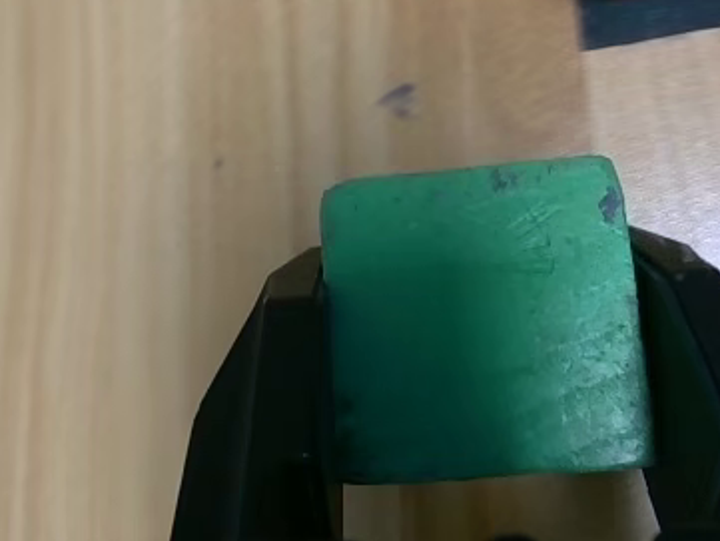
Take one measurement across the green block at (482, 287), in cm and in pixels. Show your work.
Real size ≈ 4.2 cm
Edge pixels: (474, 169), (496, 476)
Size in pixels = √((496 - 474)² + (476 - 169)²) = 308 px
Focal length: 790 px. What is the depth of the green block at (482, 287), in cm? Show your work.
Distance = focal length · real size / size in pixels = 790 · 4.2 / 308 = 10.8 cm
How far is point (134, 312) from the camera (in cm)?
16.6
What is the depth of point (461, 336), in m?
0.107
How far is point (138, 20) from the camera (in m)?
0.179
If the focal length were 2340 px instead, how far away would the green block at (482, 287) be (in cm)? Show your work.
Distance = focal length · real size / size in pixels = 2340 · 4.2 / 308 = 31.9 cm
